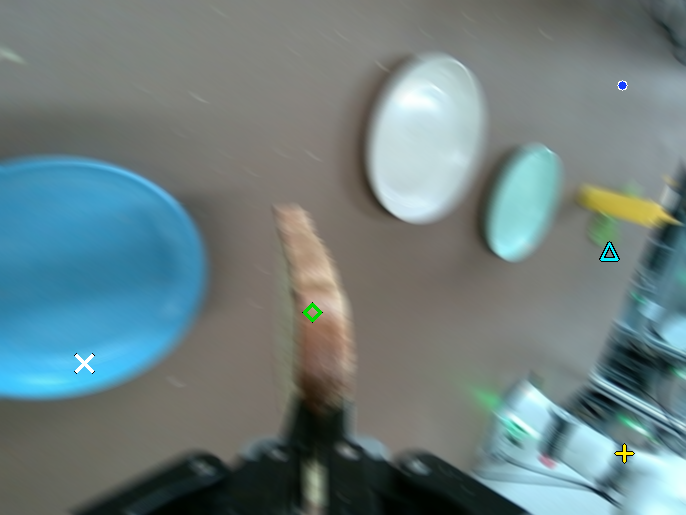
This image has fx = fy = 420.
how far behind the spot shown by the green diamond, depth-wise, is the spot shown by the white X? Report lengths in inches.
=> 9.0
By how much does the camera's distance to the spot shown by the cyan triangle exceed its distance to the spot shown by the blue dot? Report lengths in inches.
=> 13.2
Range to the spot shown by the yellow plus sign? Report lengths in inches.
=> 38.0
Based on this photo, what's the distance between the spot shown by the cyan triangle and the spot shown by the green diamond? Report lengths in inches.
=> 51.0
